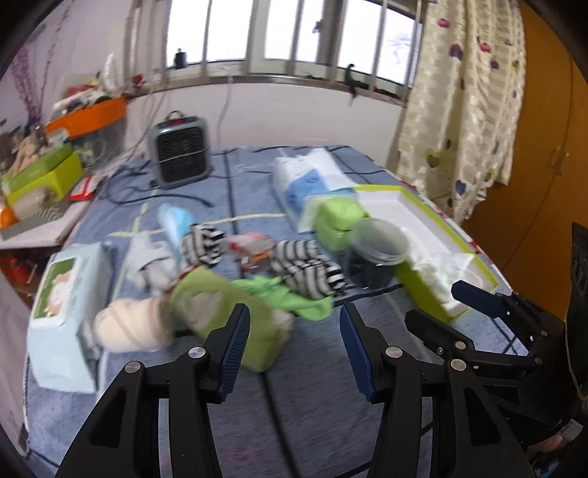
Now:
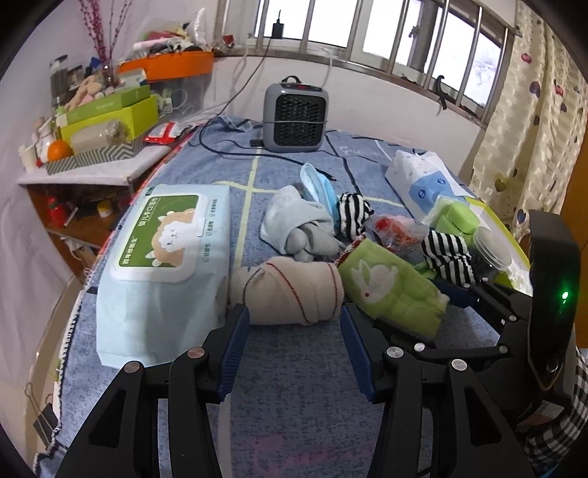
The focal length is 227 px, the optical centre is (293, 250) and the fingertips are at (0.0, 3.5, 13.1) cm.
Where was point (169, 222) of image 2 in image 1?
[57, 283]
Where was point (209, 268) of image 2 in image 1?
[75, 314]
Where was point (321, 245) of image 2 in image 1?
[158, 282]
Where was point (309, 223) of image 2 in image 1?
[149, 263]
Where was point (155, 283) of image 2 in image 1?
[48, 327]
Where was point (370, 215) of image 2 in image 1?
[218, 240]
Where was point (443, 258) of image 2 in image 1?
[289, 270]
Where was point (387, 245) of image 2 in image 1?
[242, 264]
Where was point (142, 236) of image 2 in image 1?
[44, 296]
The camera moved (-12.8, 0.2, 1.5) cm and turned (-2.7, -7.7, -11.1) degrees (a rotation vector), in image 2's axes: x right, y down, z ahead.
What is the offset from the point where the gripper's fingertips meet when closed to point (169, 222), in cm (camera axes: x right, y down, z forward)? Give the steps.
Match in image 1: (57, 283)
Lens distortion: too large to triangulate
Depth by eye ≈ 14.7 cm
Right of the camera ≈ -9.0 cm
Down from the camera ≈ -2.0 cm
Offset = (right, down, depth) − fingertips = (-9.0, -2.0, 14.7) − (0.0, 3.5, 13.1) = (-9.0, -5.5, 1.6) cm
Would the fingertips close on that exact spot? no
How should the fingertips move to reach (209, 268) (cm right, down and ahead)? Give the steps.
Match in image 1: (75, 314)
Lens distortion: too large to triangulate
Depth by eye ≈ 13.2 cm
Right of the camera ≈ -5.1 cm
Down from the camera ≈ 1.1 cm
Offset = (right, down, depth) − fingertips = (-5.1, 1.1, 13.2) − (0.0, 3.5, 13.1) = (-5.1, -2.4, 0.1) cm
Would the fingertips close on that exact spot? no
